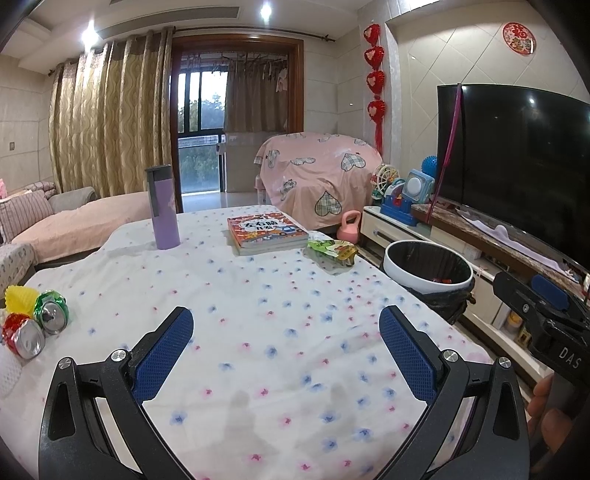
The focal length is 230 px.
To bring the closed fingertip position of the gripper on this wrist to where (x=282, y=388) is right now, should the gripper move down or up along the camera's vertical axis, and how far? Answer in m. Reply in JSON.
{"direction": "down", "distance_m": 0.113}

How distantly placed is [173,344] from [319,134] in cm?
236.7

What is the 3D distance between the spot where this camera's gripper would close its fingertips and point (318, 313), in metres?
0.197

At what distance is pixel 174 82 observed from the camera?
70.02 inches

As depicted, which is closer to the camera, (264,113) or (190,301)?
(190,301)

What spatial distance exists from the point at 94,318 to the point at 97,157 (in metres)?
2.349

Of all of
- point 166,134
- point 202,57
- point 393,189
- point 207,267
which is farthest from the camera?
point 202,57

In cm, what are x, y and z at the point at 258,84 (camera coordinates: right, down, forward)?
(-39.8, -250.9, 297.8)

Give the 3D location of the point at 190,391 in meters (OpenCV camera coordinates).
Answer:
(-0.096, 0.153, 0.183)

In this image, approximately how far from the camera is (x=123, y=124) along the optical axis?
1620 millimetres

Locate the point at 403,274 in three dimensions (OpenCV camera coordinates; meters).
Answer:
(0.207, 0.054, 0.354)

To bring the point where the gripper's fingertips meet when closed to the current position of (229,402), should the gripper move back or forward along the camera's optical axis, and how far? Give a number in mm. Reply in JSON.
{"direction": "forward", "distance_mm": 48}

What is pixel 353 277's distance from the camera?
0.396 m

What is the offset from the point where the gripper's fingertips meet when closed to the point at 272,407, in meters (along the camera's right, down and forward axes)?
(-0.010, 0.123, 0.045)

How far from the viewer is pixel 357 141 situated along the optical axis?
1.784 m

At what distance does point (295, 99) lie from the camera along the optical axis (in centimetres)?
216.4

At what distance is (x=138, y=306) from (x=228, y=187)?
3.544 metres

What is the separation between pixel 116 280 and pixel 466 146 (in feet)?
5.035

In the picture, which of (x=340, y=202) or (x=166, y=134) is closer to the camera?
(x=340, y=202)

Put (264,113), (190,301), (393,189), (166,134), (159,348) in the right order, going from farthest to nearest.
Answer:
1. (264,113)
2. (166,134)
3. (393,189)
4. (190,301)
5. (159,348)

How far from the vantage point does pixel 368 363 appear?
22.2 centimetres

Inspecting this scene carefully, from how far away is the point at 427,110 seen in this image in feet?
3.861

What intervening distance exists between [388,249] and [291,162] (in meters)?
1.536

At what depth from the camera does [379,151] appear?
5.393 feet

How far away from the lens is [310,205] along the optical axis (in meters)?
1.582

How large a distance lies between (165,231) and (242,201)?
2.766 metres

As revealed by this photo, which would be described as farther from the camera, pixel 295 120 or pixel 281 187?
pixel 295 120
